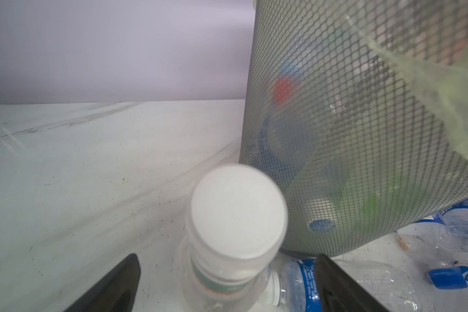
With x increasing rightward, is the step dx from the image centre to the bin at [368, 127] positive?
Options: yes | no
yes
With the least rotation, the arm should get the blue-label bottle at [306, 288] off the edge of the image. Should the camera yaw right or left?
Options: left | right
left
